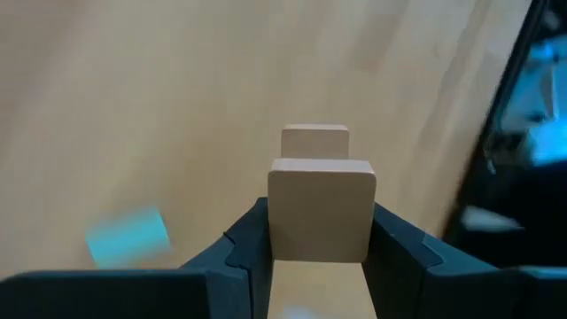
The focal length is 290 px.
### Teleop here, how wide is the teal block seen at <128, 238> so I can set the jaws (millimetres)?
~46 millimetres

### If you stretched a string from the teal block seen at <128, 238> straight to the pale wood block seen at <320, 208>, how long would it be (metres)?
~0.243 metres

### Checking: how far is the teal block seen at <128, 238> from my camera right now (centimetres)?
~26.5 centimetres

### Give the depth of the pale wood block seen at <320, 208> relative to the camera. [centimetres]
~8.8 centimetres

